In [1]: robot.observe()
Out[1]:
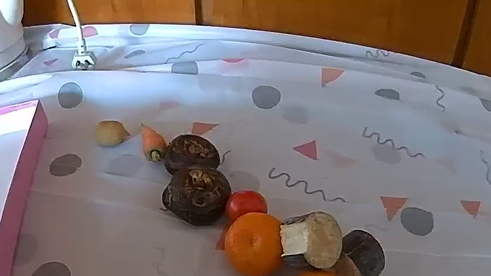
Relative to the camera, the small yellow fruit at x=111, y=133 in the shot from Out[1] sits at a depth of 325 mm.
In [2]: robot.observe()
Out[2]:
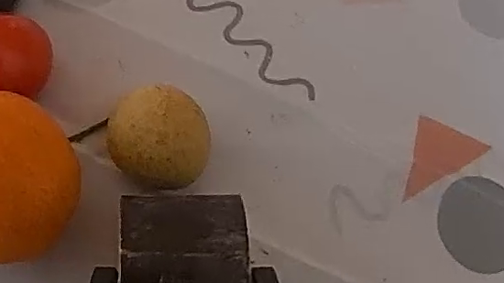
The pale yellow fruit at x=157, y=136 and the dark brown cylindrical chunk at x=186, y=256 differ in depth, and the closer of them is the dark brown cylindrical chunk.
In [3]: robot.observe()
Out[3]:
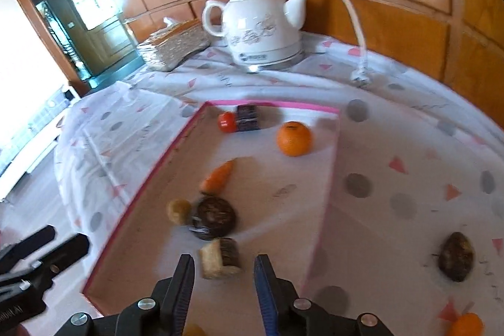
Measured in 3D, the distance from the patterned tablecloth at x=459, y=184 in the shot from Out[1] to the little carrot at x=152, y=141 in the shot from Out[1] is 296 mm.
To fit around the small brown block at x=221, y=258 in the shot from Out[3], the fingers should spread 32 mm.
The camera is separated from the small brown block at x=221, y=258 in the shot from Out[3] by 173 mm.
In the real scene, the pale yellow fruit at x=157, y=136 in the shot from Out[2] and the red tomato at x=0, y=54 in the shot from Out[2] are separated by 48 mm, point to point.
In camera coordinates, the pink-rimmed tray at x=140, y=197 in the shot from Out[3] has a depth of 249 mm.
